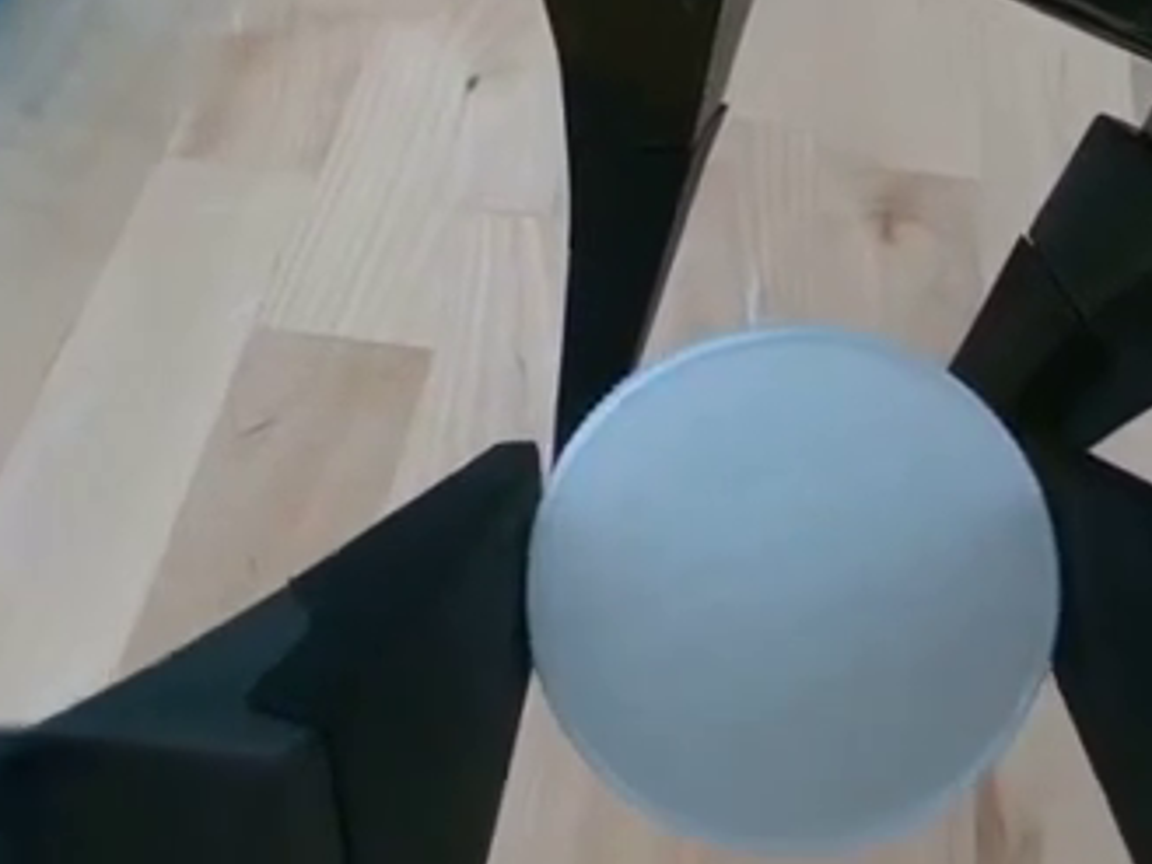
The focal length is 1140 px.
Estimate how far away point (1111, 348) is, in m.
0.125
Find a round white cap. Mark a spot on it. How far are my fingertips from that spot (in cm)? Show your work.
Where the fingertips would meet: pixel (790, 499), depth ≈ 11.0 cm
Round white cap: pixel (796, 540), depth ≈ 9.4 cm
Ahead = object depth - fingertip depth = 9.4 - 11.0 = -1.6 cm
Right of the fingertips ≈ -0.1 cm
Down from the fingertips ≈ 0.1 cm
Straight-line distance = √(ahead² + right² + down²) = √((-1.6)² + (-0.1)² + 0.1²) = 1.6 cm
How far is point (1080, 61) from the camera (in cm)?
35.3
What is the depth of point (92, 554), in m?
0.260
